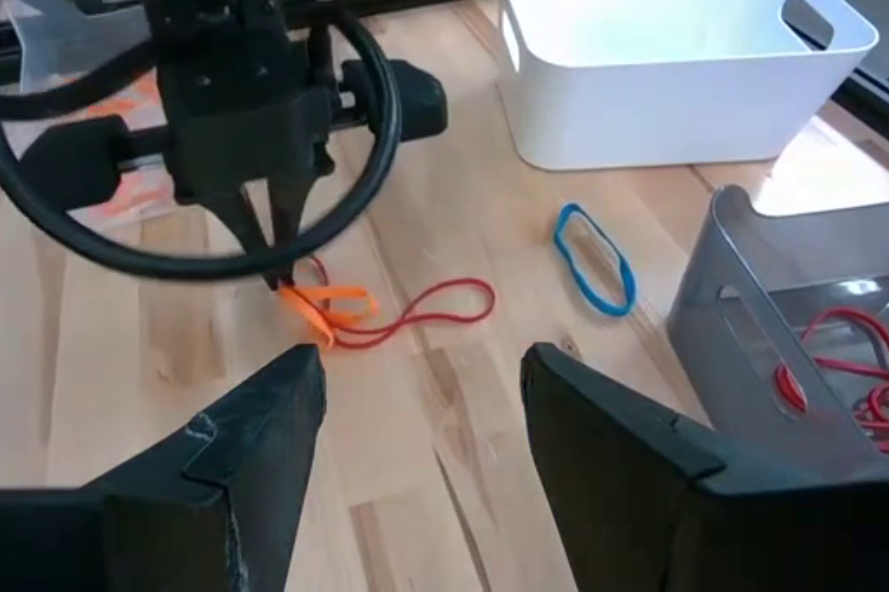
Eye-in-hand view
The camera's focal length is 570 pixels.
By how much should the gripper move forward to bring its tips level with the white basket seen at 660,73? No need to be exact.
The white basket seen at 660,73 is 23 centimetres ahead.
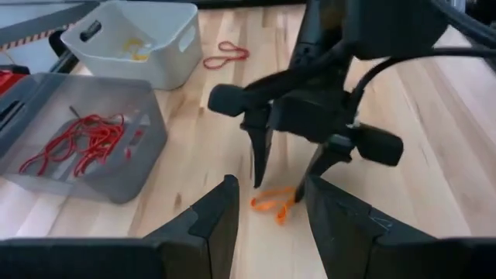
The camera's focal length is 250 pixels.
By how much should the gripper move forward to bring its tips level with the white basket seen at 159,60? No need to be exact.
The white basket seen at 159,60 is 29 centimetres ahead.
